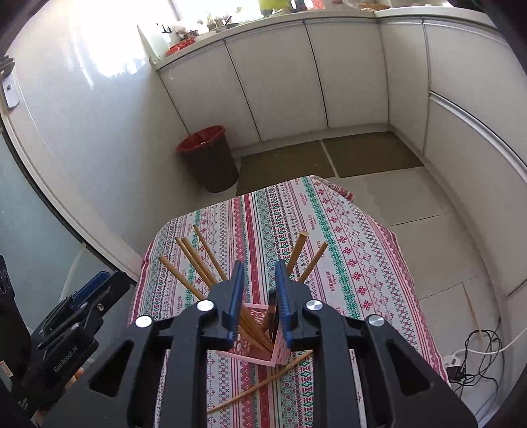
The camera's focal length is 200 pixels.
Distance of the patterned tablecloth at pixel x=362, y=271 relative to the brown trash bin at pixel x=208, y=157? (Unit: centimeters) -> 82.5 cm
